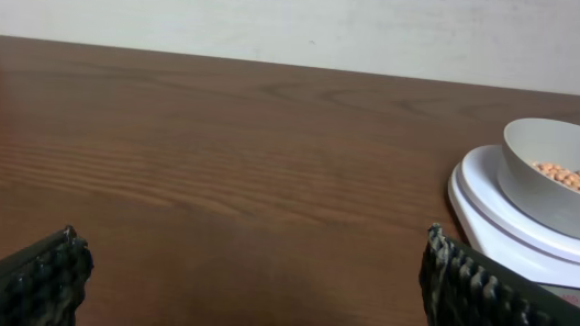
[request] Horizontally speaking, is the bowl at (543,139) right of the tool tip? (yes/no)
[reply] Yes.
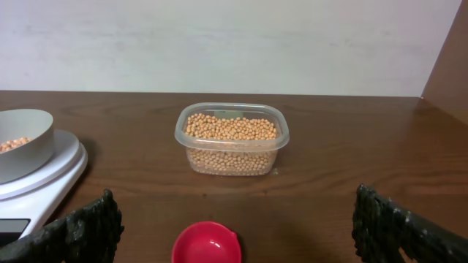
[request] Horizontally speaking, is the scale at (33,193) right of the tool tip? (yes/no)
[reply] No.
